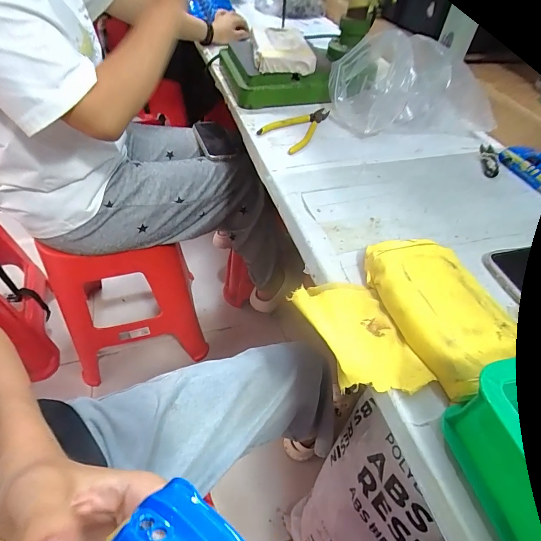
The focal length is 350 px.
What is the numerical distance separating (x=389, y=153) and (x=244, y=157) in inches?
14.70

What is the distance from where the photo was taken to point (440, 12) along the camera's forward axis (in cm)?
84.2

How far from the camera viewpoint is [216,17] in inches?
36.91

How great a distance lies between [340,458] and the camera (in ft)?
2.27

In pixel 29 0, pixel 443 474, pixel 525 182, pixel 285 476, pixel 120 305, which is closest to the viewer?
pixel 443 474

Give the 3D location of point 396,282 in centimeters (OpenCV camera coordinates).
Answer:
(12.3, 1.2, 33.8)

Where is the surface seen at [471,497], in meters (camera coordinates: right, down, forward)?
(0.145, 0.163, 0.250)

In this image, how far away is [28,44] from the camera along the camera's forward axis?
0.40 m

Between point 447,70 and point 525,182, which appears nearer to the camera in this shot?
point 525,182

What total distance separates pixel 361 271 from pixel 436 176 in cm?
25.9

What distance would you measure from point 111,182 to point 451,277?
60.0 centimetres

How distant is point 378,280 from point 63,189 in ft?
1.80

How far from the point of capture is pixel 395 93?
56.9 cm

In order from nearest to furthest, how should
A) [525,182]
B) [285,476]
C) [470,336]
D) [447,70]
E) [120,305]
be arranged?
[470,336] < [525,182] < [447,70] < [285,476] < [120,305]

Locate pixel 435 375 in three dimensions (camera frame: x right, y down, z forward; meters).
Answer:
(0.138, 0.088, 0.290)

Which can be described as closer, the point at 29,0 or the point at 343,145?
the point at 29,0

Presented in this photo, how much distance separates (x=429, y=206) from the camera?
477mm

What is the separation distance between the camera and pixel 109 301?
3.999 feet

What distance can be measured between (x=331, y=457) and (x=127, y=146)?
0.82 m

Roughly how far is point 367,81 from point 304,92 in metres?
0.14

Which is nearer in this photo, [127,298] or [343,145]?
[343,145]

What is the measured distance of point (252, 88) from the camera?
0.64 metres

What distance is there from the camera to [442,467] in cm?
26.2
